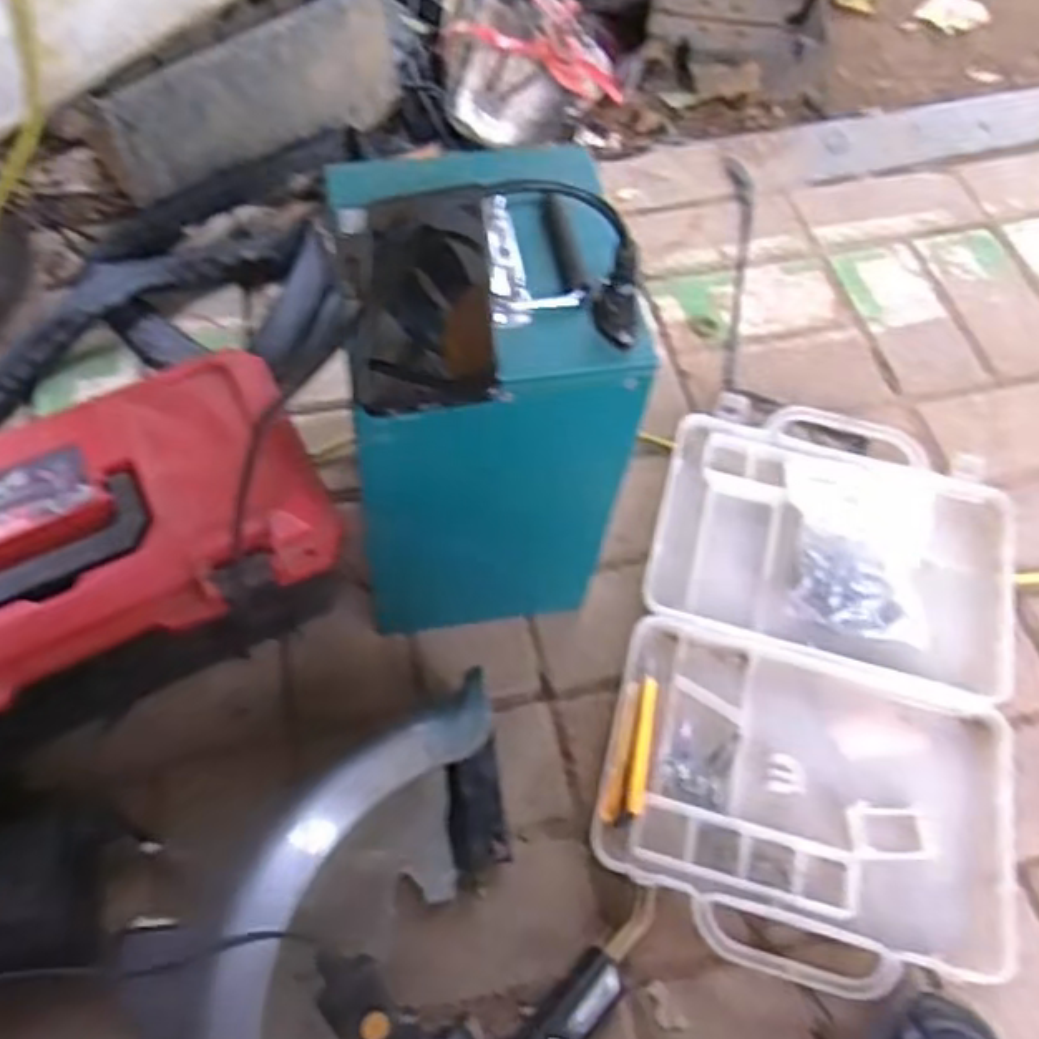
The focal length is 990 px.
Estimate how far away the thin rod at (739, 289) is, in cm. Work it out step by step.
Edge pixels: (737, 159), (736, 395)
True size ≈ 24.3 cm
Size in pixels = √((737 − 736)² + (395 − 159)²) = 236 px
Depth = focal length × true size ÷ size in pixels = 990 × 24.3 ÷ 236 = 101.9 cm
